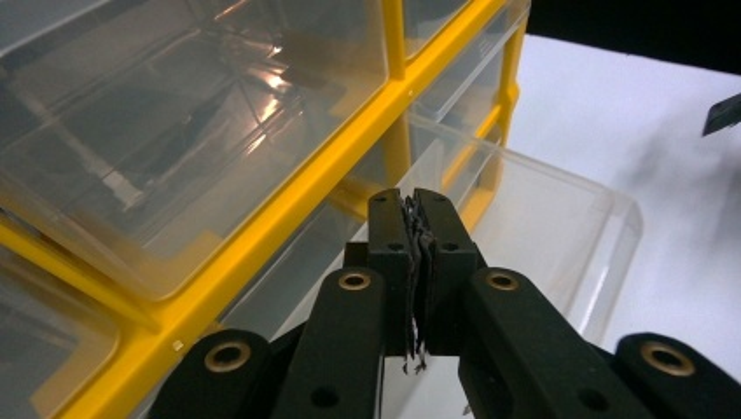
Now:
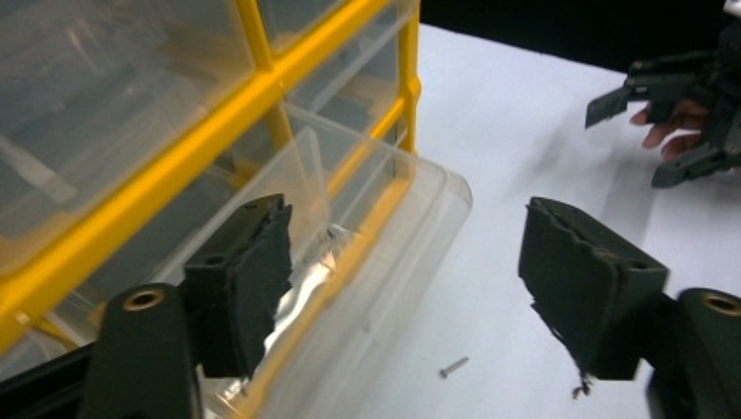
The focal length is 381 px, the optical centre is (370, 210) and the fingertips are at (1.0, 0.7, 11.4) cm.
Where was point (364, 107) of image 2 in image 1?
[458, 114]
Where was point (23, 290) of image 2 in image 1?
[180, 314]
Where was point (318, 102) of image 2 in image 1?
[443, 111]
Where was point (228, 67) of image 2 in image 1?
[355, 75]
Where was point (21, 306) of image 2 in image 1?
[178, 331]
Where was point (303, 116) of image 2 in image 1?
[430, 126]
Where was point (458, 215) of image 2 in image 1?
[628, 242]
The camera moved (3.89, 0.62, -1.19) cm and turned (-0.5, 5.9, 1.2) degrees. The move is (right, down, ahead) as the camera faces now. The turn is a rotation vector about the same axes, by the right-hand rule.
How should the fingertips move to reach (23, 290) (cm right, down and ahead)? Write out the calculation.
Same point in image 1: (180, 314)
Lens distortion: small
Corrected for the turn = (180, 314) rotated by (0.5, -5.9, -1.2) degrees = (131, 321)
Shift in x = 131 − 23 = 108 px
Pixels from centre = 131 − 370 = -239 px
Depth = (focal length × move right − pixels from centre × move ahead) / shift = (381 × 3.89 − (-239) × (-1.19)) / 108 = (1482.09 − 284.41) / 108 = 1197.68 / 108 = 11.1 cm
Right of the camera = (x − centre x) × depth / focal length = (23 − 370) × 11.1 / 381 = -10.1 cm
Down from the camera = (y − centre y) × depth / focal length = (290 − 210) × 11.1 / 381 = 2.3 cm
From the fingertips = (right, down, depth) − fingertips = (-10.1, 2.3, 11.1) − (1.0, 0.7, 11.4) = (-11.1, 1.6, -0.3) cm
Is that point where the fingertips would close? no
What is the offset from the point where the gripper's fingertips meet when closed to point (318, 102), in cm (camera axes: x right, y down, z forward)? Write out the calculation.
Same point in image 1: (443, 111)
Lens distortion: small
Corrected for the turn = (443, 111) rotated by (0.5, -5.9, -1.2) degrees = (401, 108)
Shift in x = 401 − 318 = 83 px
Pixels from centre = 401 − 370 = 31 px
Depth = (focal length × move right − pixels from centre × move ahead) / shift = (381 × 3.89 − 31 × (-1.19)) / 83 = (1482.09 − (-36.89)) / 83 = 1518.98 / 83 = 18.3 cm
Right of the camera = (x − centre x) × depth / focal length = (318 − 370) × 18.3 / 381 = -2.5 cm
Down from the camera = (y − centre y) × depth / focal length = (102 − 210) × 18.3 / 381 = -5.2 cm
From the fingertips = (right, down, depth) − fingertips = (-2.5, -5.2, 18.3) − (1.0, 0.7, 11.4) = (-3.5, -5.9, 6.9) cm
Is that point where the fingertips would close? no
